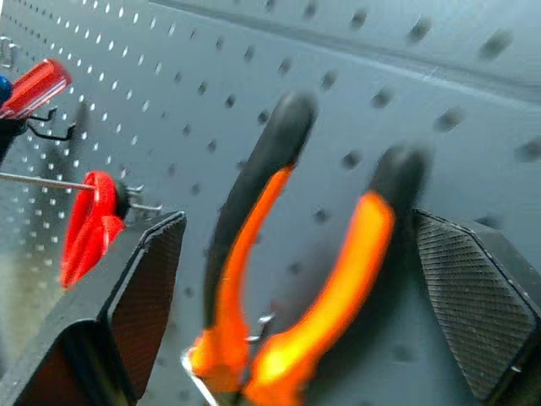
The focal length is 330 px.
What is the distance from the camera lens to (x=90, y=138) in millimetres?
248

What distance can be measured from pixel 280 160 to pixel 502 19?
7.8cm

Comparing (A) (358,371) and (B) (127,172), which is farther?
(B) (127,172)

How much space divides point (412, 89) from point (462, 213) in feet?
0.14

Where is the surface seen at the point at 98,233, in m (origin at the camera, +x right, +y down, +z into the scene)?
(-0.081, 0.016, 0.161)

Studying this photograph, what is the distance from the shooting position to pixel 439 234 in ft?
0.28

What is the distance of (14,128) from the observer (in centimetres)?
21.8

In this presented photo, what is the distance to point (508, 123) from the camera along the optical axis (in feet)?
0.31

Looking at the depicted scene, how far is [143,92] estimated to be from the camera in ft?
0.68

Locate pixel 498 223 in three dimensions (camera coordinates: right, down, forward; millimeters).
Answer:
(69, 6, 97)

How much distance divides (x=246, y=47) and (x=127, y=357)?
0.453 ft

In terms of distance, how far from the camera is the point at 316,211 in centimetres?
12.6

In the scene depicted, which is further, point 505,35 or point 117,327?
point 505,35

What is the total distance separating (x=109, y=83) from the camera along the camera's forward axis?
0.23 metres

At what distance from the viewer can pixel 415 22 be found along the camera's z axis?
0.359 feet

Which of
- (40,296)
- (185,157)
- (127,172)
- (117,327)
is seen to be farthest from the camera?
(40,296)

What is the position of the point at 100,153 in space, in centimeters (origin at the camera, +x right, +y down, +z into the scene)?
(-11.8, -3.5, 23.7)

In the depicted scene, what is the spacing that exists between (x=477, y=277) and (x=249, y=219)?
5.5cm

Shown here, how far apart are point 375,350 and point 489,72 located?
9.4 centimetres

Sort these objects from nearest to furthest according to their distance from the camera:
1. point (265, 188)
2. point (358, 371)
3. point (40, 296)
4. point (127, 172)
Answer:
point (265, 188), point (358, 371), point (127, 172), point (40, 296)

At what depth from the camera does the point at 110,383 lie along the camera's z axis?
0.06 m

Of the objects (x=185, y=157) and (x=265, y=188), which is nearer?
(x=265, y=188)
